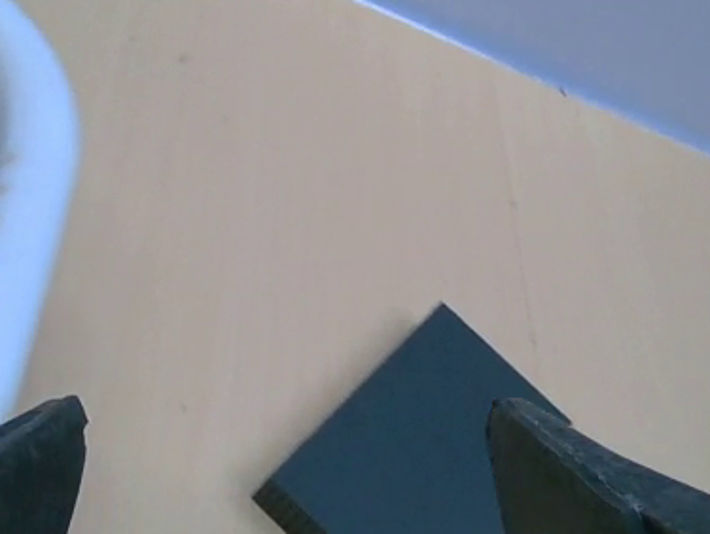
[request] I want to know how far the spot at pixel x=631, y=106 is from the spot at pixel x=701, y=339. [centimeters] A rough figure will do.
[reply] 26
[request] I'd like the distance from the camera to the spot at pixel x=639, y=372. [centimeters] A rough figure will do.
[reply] 49
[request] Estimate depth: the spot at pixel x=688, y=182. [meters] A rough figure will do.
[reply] 0.67
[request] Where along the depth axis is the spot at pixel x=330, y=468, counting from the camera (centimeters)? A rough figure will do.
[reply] 32
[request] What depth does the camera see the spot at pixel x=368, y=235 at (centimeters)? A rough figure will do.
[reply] 45
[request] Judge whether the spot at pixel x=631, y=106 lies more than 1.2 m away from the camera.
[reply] No
